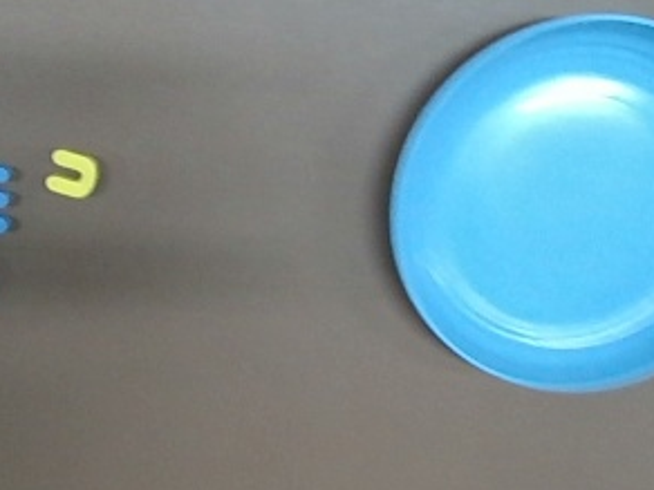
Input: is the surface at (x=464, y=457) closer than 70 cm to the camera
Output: yep
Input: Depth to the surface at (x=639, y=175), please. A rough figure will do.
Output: approx. 47 cm
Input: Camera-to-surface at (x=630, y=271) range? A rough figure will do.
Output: approx. 48 cm
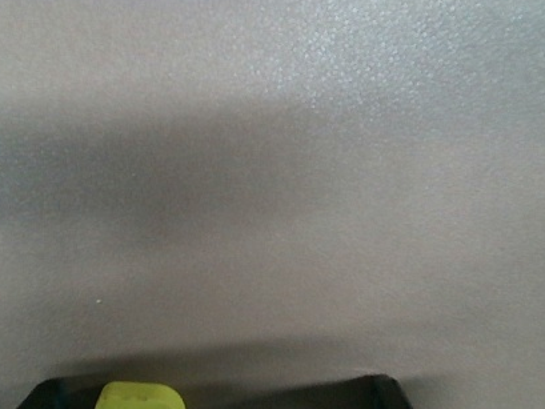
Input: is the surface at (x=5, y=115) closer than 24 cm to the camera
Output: yep
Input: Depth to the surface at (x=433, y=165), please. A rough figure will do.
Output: approx. 13 cm
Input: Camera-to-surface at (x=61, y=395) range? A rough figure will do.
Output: approx. 14 cm
